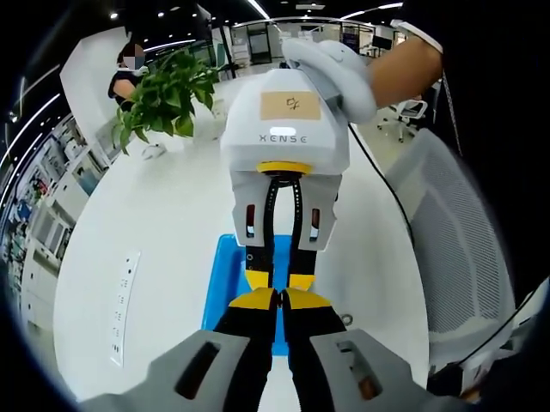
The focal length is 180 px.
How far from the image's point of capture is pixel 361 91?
68 millimetres

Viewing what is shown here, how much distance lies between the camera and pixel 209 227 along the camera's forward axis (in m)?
0.348

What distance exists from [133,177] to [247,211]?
25.55 inches

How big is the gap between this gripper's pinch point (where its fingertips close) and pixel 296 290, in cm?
0.8

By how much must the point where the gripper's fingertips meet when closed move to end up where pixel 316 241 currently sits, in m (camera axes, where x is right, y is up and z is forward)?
(0.028, 0.029, 0.033)

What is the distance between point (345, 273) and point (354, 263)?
2.4 cm

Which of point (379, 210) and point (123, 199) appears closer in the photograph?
point (379, 210)

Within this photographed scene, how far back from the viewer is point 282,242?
0.266 m

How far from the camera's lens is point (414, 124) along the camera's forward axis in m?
1.668

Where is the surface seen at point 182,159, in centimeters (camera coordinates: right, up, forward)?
(-31.6, 15.4, 52.2)

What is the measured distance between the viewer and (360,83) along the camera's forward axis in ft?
0.217

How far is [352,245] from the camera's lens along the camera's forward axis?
0.959ft

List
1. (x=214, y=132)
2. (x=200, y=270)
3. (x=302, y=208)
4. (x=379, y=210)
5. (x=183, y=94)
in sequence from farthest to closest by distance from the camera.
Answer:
1. (x=214, y=132)
2. (x=183, y=94)
3. (x=379, y=210)
4. (x=200, y=270)
5. (x=302, y=208)

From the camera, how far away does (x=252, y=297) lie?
0.331ft

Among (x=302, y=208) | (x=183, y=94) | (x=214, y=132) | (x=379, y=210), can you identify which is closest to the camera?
(x=302, y=208)

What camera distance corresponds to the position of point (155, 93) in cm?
35.2

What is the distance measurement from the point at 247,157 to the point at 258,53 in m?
6.445

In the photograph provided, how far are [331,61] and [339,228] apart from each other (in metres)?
0.287

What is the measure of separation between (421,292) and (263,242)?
0.290m

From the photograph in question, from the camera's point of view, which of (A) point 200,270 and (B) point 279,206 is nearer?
(A) point 200,270

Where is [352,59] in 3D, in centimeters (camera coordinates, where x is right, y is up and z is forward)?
(3.6, 7.1, 6.1)

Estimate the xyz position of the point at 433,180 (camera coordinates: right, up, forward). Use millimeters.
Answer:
(318, 52, 270)

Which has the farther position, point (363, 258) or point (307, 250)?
point (363, 258)

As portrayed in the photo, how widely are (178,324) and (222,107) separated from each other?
72.2cm

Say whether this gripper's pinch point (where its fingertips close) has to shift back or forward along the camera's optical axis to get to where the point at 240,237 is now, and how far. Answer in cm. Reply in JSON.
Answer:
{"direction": "forward", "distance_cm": 3.6}

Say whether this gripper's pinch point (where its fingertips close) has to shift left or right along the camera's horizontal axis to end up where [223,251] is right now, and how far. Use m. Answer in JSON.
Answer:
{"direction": "left", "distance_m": 0.089}

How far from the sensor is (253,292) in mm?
110
